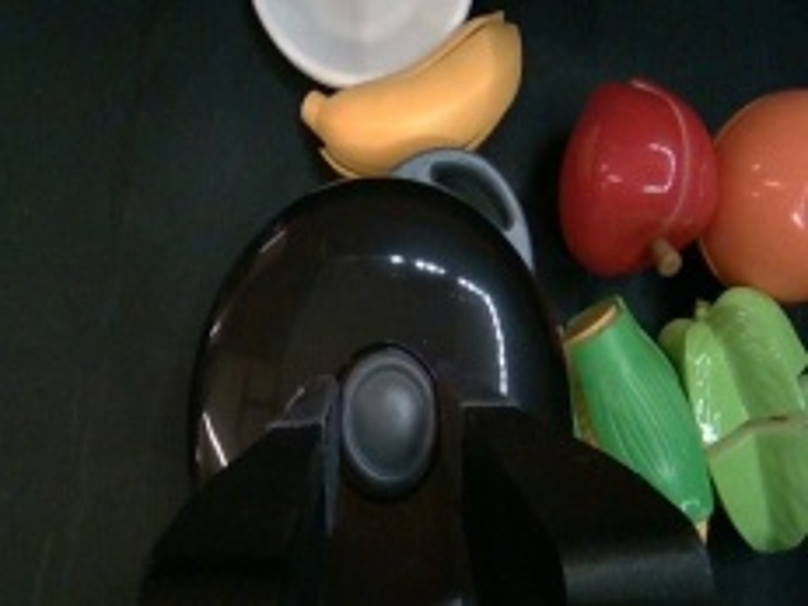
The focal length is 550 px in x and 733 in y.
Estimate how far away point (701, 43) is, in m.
0.244
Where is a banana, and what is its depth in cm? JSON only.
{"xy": [459, 96], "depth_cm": 20.6}
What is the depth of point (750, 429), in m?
0.187
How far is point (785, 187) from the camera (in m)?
0.187
